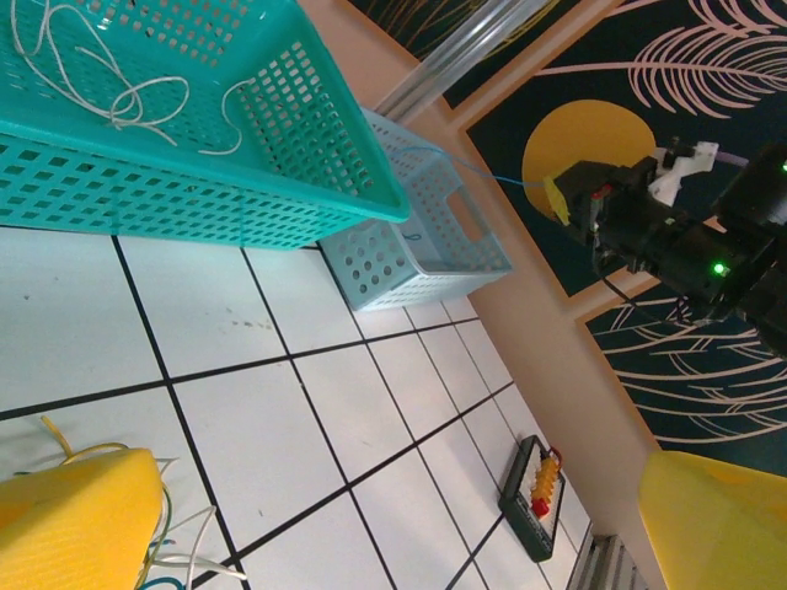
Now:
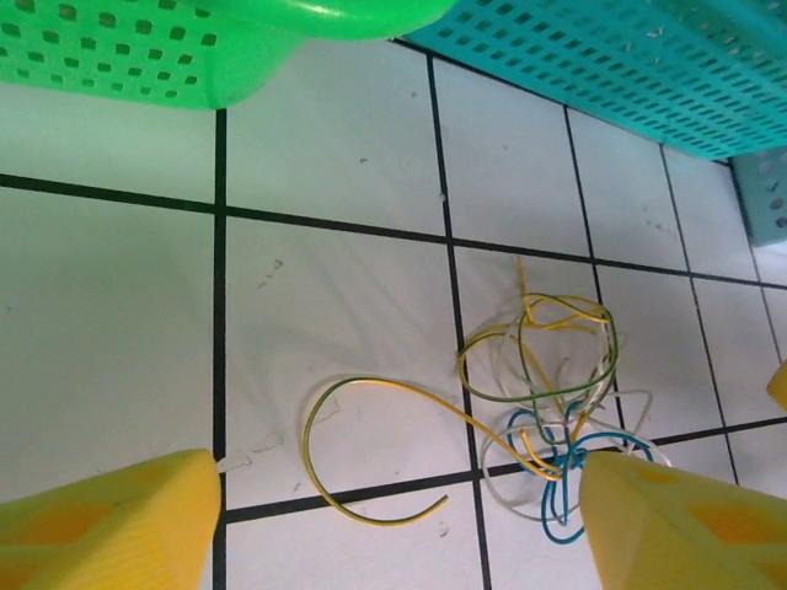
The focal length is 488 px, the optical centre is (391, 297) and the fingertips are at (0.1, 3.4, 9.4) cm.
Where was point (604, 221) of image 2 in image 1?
[177, 339]
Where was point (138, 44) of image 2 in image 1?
out of view
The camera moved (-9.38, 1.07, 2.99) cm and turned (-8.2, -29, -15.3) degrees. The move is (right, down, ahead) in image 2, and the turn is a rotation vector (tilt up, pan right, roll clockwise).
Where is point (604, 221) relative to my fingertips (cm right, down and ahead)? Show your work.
In image 1: (177, 339)
Lens distortion: small
Without the rotation = (177, 339) rotated by (8.2, 29, 15.3) degrees = (440, 246)
Disparity in x = 440 - 604 = -164 px
Pixels from centre = 440 - 391 = 49 px
Depth = (focal length * move right - pixels from centre * move ahead) / disparity = (488 * (-9.38) - 49 * 2.99) / (-164) = (-4577.44 - 146.51) / (-164) = -4723.95 / (-164) = 28.8 cm
Right of the camera = (x - centre x) * depth / focal length = (604 - 391) * 28.8 / 488 = 12.6 cm
Down from the camera = (y - centre y) * depth / focal length = (221 - 297) * 28.8 / 488 = -4.5 cm
Offset = (right, down, depth) - fingertips = (12.6, -4.5, 28.8) - (0.1, 3.4, 9.4) = (12.5, -7.9, 19.4) cm
If I closed now, would that point be between the fingertips? no
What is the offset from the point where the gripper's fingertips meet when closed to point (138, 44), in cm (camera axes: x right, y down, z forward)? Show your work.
In image 1: out of view, so can't triangulate
Depth: about 12.0 cm
Right of the camera = (x - centre x) * depth / focal length = (138 - 391) * 12.0 / 488 = -6.2 cm
Down from the camera = (y - centre y) * depth / focal length = (44 - 297) * 12.0 / 488 = -6.2 cm
Offset = (right, down, depth) - fingertips = (-6.2, -6.2, 12.0) - (0.1, 3.4, 9.4) = (-6.3, -9.6, 2.6) cm
If I closed now, would that point be between the fingertips? no
